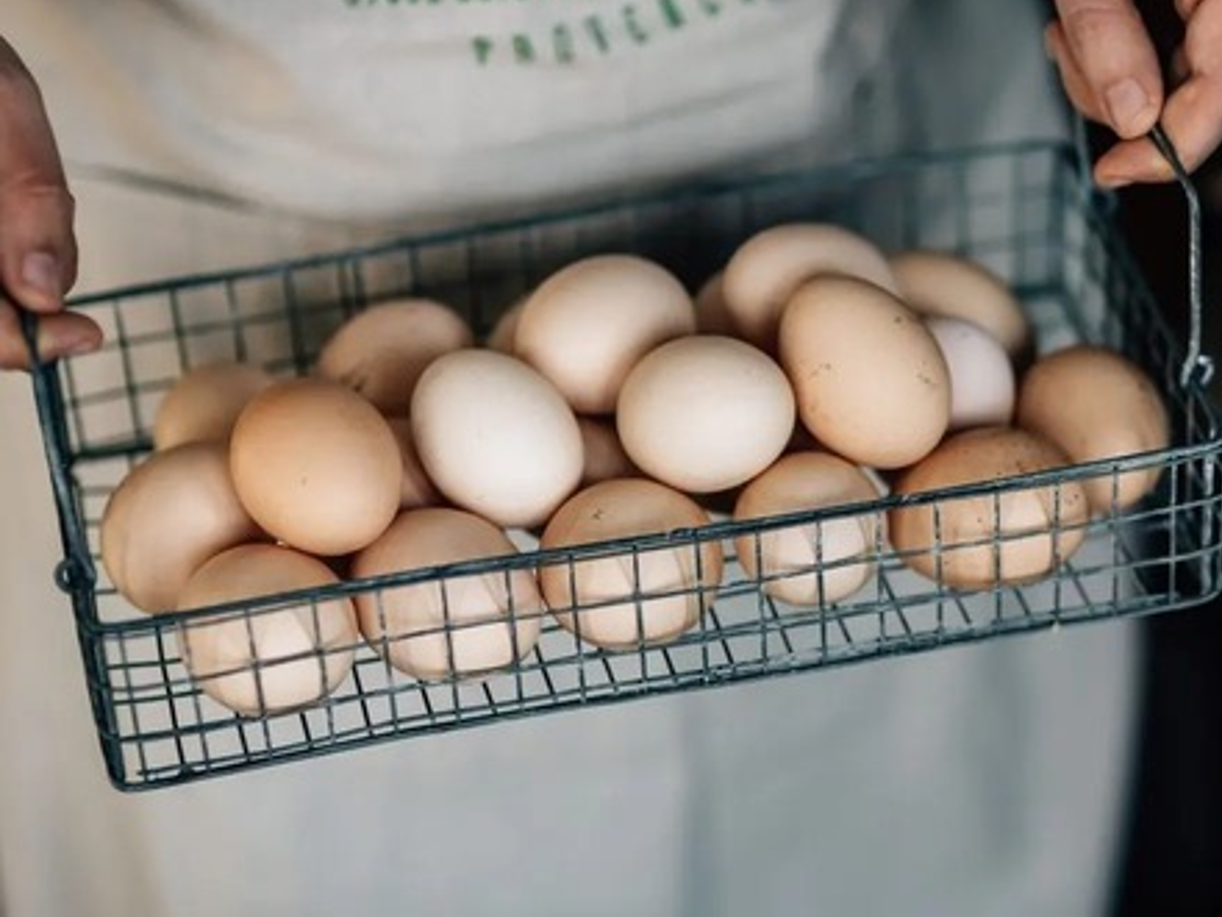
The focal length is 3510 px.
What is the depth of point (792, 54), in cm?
114.0
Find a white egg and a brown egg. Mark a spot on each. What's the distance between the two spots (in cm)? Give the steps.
White egg: at (495, 437), depth ≈ 98.1 cm
Brown egg: at (448, 604), depth ≈ 95.0 cm
Difference across the image ≈ 4.5 cm
Depth difference = 98.1 - 95.0 = 3.1 cm
Straight-line distance = √(difference across the image² + depth difference²) = √(4.5² + 3.1²) = 5.5 cm
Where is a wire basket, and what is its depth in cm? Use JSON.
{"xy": [734, 609], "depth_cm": 118.1}
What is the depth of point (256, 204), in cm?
112.1
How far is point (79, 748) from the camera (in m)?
1.207
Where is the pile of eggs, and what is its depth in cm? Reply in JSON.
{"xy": [617, 465], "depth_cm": 102.3}
